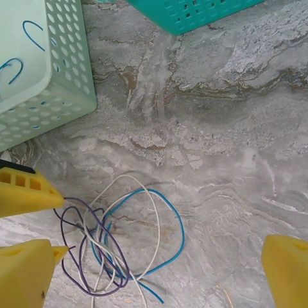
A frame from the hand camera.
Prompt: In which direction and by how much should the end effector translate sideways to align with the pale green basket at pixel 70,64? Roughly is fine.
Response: 3 inches to the left.

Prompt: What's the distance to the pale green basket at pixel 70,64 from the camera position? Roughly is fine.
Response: 10 inches.

